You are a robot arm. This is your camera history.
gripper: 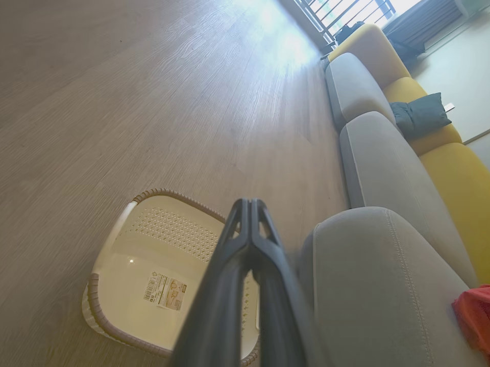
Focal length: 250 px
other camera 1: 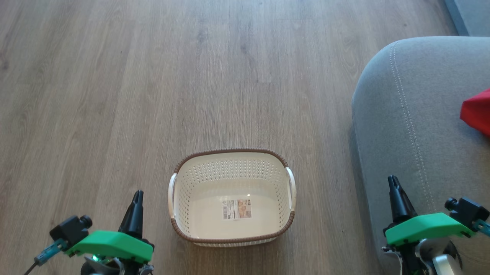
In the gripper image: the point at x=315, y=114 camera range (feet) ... 5.6
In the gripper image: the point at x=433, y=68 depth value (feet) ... 8.4
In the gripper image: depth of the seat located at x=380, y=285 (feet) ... 1.7
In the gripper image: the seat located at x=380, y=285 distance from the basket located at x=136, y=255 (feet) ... 1.6
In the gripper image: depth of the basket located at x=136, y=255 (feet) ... 1.6
